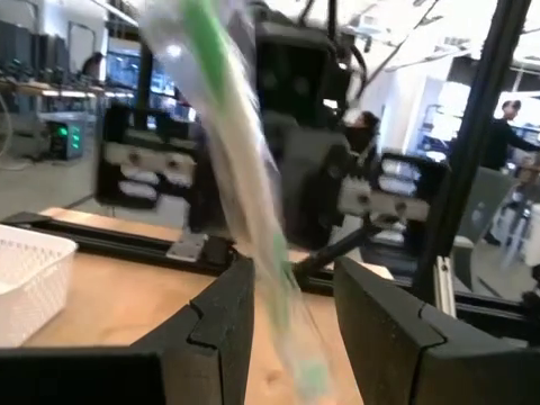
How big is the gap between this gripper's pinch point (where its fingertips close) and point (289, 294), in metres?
0.021

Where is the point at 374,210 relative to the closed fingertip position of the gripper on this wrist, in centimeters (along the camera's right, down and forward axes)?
(4.9, -1.6, 8.7)

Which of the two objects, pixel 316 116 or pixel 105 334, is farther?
pixel 105 334

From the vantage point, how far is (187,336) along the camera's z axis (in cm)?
6.1

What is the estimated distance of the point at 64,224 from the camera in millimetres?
651

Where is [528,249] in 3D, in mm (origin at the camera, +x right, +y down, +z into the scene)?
(2529, 458, 3614)

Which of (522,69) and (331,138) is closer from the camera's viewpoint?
(331,138)

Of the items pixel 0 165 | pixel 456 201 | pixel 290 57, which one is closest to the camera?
pixel 290 57

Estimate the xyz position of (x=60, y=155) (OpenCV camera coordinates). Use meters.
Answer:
(-2.547, -0.567, 4.320)

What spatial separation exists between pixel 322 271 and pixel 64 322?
415 mm

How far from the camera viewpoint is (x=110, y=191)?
0.642ft

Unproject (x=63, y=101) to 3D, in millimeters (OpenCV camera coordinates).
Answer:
(-2639, -1288, 4552)

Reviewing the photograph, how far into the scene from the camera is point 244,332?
81 millimetres

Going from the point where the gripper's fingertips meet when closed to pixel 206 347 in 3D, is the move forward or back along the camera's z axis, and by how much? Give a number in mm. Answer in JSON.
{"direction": "back", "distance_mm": 53}

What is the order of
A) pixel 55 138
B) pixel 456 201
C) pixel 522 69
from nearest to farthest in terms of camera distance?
pixel 456 201
pixel 55 138
pixel 522 69

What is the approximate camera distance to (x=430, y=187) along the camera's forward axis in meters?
0.197

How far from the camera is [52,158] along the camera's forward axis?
4.291 meters

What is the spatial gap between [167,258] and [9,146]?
441.8cm

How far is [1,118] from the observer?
386.9 centimetres

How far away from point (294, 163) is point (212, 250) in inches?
18.74

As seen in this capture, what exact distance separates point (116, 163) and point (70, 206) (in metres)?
3.291

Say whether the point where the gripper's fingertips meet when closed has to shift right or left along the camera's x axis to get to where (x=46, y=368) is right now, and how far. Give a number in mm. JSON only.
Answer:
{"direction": "left", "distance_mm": 29}

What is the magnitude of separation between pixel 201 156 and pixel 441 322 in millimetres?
138

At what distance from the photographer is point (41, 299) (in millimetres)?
392

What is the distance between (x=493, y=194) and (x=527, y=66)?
3.794 m

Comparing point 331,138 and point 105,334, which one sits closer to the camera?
point 331,138

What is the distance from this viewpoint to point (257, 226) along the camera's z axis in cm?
11.3
